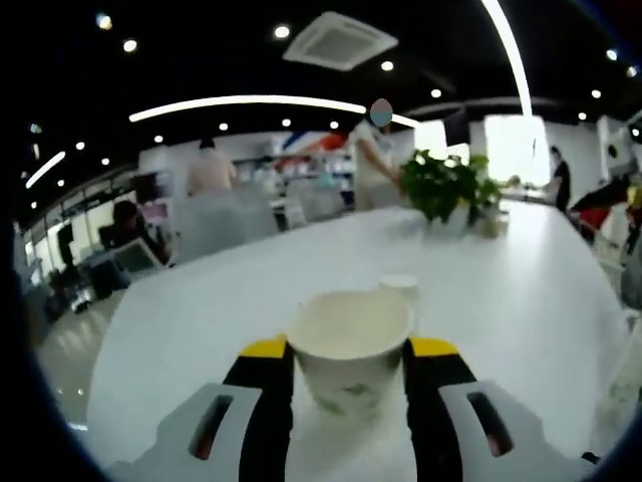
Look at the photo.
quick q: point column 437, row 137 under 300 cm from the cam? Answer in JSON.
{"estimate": false}
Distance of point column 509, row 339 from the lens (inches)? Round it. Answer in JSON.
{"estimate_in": 8}
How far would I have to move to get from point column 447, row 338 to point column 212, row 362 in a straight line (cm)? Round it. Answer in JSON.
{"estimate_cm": 34}
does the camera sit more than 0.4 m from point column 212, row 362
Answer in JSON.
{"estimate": false}
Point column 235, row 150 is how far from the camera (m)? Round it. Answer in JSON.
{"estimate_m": 4.17}
